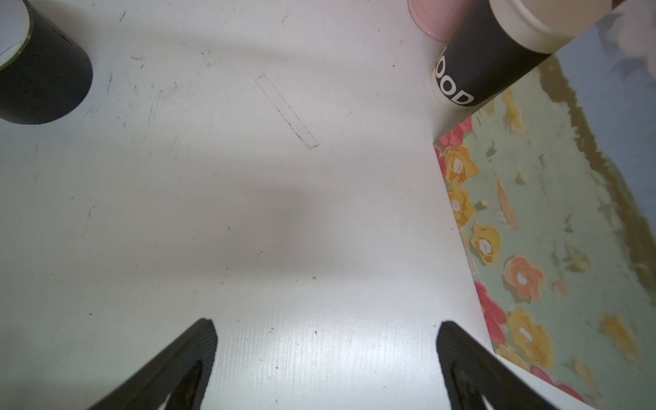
Input: What lateral correction lines the TCP up with the floral bag at column 550, row 231?
Output: Roughly 15.4cm right.
Input: What vertical jog, in the gripper frame, puts the fingertips in line with the floral bag at column 550, row 231?
Output: Estimate: 0.3cm up.
Input: How deep is the floral bag at column 550, row 231 relative to the fingertips, in the gripper's pointing direction?
Output: Still 6.9cm.
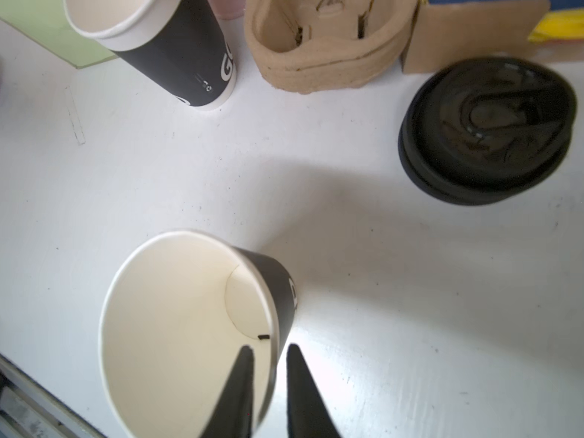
Input: What lateral correction lines the TCP up with the carrier tray at column 325, row 50?
Output: Roughly 3.4cm right.
Input: What vertical jog, in the gripper frame, puts the fingertips in line with the carrier tray at column 325, row 50?
Output: Estimate: 10.3cm up.
Input: How deep is the carrier tray at column 325, row 50 relative to the fingertips, in the gripper's pointing direction?
Output: Still 10.9cm.
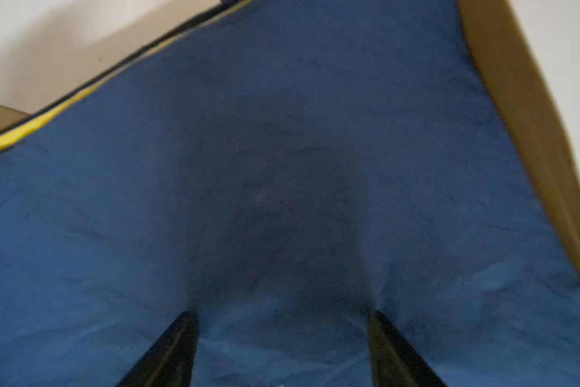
Input: What lateral correction lines the TCP up with the blue sheet at column 264, row 113?
Output: Roughly 0.5cm left.
Input: What vertical jog, in the gripper frame, puts the fingertips in line with the blue sheet at column 264, row 113?
Output: Estimate: 6.7cm up.
Input: How deep is the blue sheet at column 264, row 113 relative to the fingertips, in the gripper's pointing direction?
Output: Still 2.3cm.
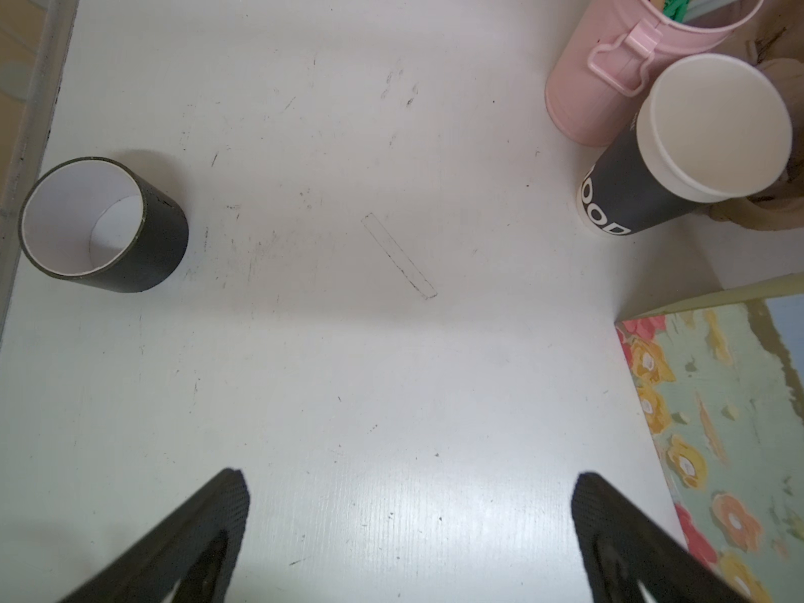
Input: What lateral correction lines the TCP up with the open paper bag at column 765, row 417?
Output: Roughly 19.9cm right.
Input: How deep is the open paper bag at column 765, row 417 relative to the fingertips, in the gripper's pointing direction?
Output: Still 7.6cm.
